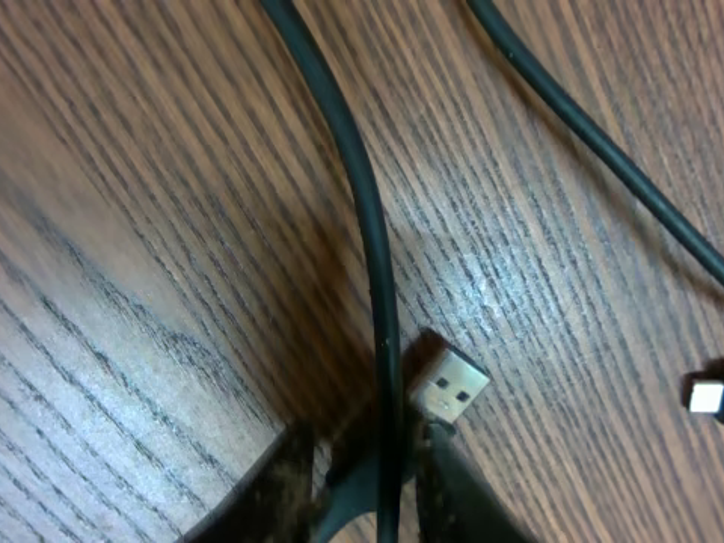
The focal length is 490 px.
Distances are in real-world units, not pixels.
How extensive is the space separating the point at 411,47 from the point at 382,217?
31mm

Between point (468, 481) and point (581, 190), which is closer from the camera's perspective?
point (468, 481)

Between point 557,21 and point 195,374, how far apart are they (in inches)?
3.77

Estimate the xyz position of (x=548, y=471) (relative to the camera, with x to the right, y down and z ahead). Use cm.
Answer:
(4.2, 4.5, 11.0)

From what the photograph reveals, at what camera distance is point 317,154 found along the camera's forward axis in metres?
0.090

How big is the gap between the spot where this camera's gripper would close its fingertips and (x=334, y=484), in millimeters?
12

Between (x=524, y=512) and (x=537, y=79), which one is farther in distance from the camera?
(x=524, y=512)

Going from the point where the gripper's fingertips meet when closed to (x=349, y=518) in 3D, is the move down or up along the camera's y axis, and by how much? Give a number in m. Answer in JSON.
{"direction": "down", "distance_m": 0.018}

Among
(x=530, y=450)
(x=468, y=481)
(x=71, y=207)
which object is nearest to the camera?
(x=468, y=481)

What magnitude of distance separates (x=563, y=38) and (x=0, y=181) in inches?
4.10

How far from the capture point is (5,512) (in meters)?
0.100

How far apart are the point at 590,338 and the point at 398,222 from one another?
0.049 meters

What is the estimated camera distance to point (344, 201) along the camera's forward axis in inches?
3.61

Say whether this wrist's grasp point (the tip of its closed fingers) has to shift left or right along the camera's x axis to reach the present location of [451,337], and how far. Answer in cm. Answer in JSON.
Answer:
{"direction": "right", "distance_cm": 1.8}

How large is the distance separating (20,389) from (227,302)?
43 millimetres

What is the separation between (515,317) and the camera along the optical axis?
0.101 metres

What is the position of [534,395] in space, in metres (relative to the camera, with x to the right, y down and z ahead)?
(0.037, 0.027, 0.105)

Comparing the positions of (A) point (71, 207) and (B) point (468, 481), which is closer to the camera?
(B) point (468, 481)

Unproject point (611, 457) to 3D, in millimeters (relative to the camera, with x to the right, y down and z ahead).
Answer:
(57, 43, 111)

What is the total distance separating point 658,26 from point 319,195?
0.071 metres

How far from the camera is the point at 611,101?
0.093m

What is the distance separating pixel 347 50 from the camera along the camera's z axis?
0.283 ft

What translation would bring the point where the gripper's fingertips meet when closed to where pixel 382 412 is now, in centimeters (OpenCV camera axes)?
(0.3, -0.6, 0.0)

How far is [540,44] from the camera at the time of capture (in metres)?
0.089

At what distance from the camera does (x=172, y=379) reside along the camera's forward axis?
9.7cm

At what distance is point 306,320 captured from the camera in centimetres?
9.6

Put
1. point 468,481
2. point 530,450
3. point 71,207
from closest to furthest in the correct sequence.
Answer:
1. point 468,481
2. point 71,207
3. point 530,450
